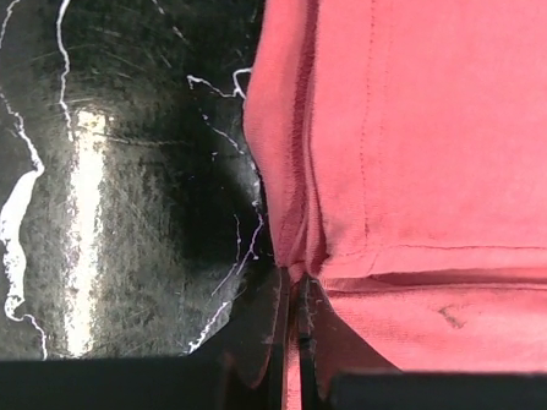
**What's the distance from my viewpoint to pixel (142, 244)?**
5.9 in.

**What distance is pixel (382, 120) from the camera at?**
5.9 in.

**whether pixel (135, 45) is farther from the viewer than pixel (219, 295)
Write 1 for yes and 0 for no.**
0

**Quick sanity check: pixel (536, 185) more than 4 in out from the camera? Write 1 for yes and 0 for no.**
1

